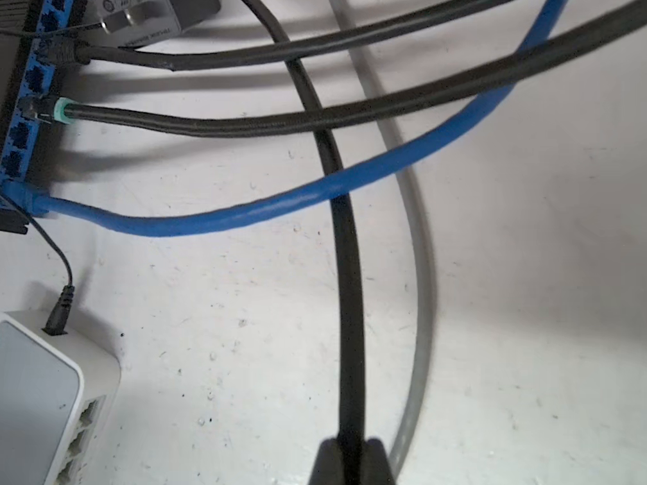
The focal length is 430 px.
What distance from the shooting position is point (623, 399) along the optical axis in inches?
6.15

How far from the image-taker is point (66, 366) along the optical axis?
0.219 metres

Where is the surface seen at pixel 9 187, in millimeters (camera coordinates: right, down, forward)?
(-164, -28, 238)

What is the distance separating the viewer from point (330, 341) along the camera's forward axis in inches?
7.75

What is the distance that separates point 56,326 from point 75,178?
7.8cm

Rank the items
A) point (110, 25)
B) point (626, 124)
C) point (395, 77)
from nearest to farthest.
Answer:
point (626, 124)
point (395, 77)
point (110, 25)

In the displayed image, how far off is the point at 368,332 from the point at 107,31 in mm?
193

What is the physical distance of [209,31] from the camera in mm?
230

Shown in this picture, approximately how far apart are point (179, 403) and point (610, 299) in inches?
7.75

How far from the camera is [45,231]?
261 mm

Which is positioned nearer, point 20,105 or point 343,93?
point 343,93

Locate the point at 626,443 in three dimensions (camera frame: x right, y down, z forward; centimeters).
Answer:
(11.1, 6.8, 15.5)

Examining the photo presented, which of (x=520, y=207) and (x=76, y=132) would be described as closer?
(x=520, y=207)

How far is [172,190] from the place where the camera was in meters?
0.231

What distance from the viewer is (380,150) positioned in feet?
0.635

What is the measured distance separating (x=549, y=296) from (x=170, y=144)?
0.196 metres

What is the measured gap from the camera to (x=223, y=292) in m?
0.217

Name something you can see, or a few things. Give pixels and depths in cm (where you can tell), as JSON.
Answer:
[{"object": "cable", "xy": [348, 301]}, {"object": "grey adapter", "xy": [159, 6], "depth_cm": 20.6}]
